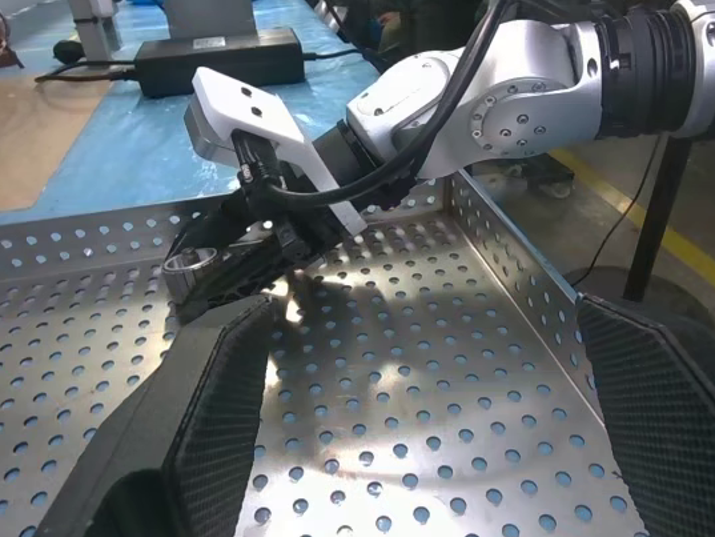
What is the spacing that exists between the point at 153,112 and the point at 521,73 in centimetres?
48.7

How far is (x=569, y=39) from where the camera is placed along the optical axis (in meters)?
0.248

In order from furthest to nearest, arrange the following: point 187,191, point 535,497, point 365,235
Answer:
point 187,191
point 365,235
point 535,497

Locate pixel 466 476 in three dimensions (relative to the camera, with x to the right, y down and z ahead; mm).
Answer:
(43, 82, 204)

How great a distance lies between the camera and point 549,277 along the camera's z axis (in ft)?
0.835

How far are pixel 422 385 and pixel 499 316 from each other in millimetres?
65

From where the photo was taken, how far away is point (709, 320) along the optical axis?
4.061 ft

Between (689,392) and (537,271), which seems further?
(537,271)

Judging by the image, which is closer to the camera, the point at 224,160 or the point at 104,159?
the point at 224,160

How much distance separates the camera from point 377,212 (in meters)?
0.363

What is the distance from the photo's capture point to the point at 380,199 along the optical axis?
28.5 cm

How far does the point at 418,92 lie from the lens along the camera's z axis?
27.5cm

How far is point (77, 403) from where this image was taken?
243 mm

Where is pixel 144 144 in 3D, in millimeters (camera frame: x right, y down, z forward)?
(-211, -122, 517)

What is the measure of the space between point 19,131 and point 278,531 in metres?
0.562

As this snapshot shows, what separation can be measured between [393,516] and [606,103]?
0.210 metres

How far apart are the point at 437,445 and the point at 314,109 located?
453 millimetres

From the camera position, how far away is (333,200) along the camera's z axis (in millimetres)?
223

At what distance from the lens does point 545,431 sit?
0.715 ft

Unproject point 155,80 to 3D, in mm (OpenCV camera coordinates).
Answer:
(-248, -230, 639)

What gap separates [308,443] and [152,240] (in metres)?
0.187

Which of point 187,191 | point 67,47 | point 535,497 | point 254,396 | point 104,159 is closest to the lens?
point 254,396

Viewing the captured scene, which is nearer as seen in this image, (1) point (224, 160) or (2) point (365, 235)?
(1) point (224, 160)
